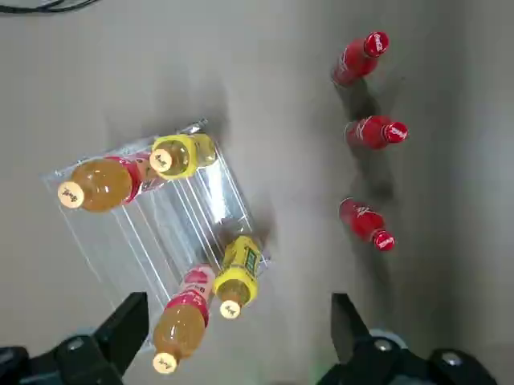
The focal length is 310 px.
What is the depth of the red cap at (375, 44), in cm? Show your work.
Actual size ~ 2.9 cm
Edge pixels: (364, 44), (388, 44)
Size in pixels = 388 - 364 = 24 px
Distance from the camera = focal length * actual size / size in pixels = 310 * 2.9 / 24 = 37.5 cm
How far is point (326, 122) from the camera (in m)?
0.582
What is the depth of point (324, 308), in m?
0.659
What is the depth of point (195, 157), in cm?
44.0
